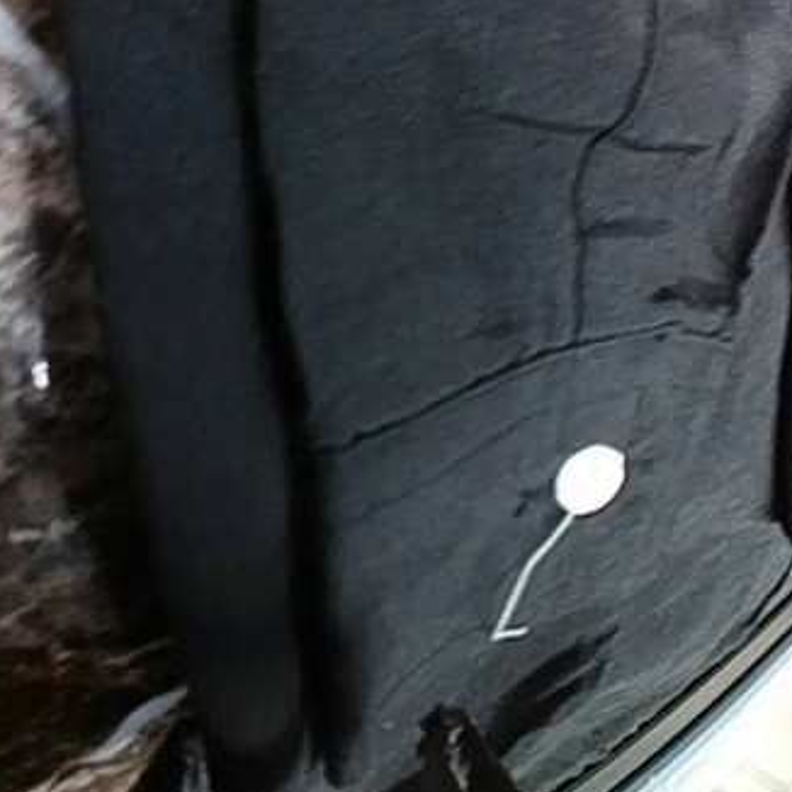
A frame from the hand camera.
Sideways bump of the white button at pixel (591,479) with the gripper: trailing edge is right or left, camera view?
left
Would rotating the camera to the left push the cloth at pixel (530,18) further from the centre of view?
yes
